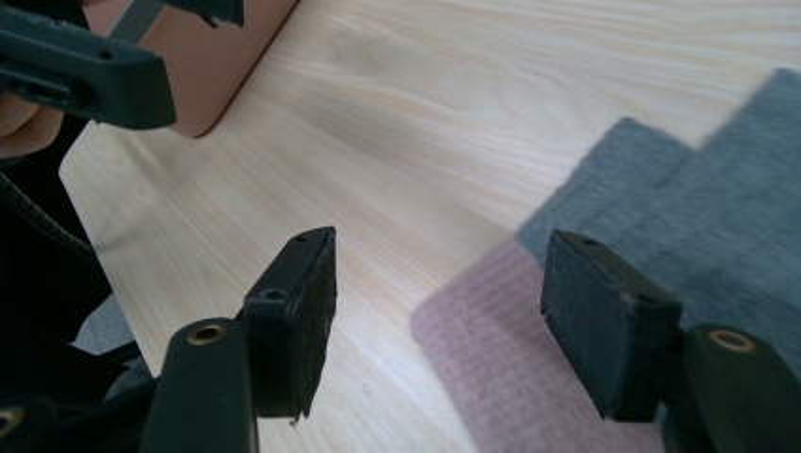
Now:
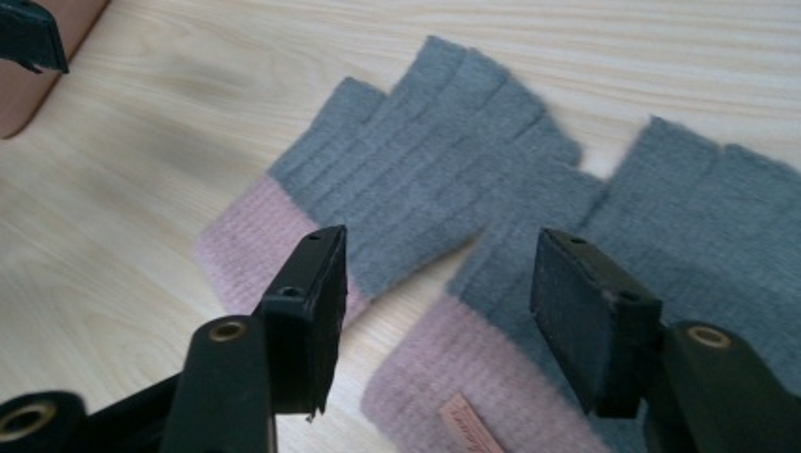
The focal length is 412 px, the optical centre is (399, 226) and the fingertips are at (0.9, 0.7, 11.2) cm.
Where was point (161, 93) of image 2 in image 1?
[354, 106]
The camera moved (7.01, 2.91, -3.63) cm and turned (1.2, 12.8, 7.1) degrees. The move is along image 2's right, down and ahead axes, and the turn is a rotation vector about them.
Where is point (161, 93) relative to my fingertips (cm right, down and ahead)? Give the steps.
Same point in image 1: (354, 106)
Lens distortion: small
Corrected for the turn = (354, 106) rotated by (-1.2, -12.8, -7.1) degrees = (243, 122)
Shift in x = 243 - 161 = 82 px
Pixels from centre = 243 - 399 = -156 px
Depth = (focal length * move right - pixels from centre * move ahead) / shift = (412 * 7.01 - (-156) * (-3.63)) / 82 = (2888.12 - 566.28) / 82 = 2321.84 / 82 = 28.3 cm
Right of the camera ~ -16.5 cm
Down from the camera ~ -9.2 cm
Offset = (right, down, depth) - fingertips = (-16.5, -9.2, 28.3) - (0.9, 0.7, 11.2) = (-17.4, -9.9, 17.1) cm
Would closing now pinch that exact spot? no
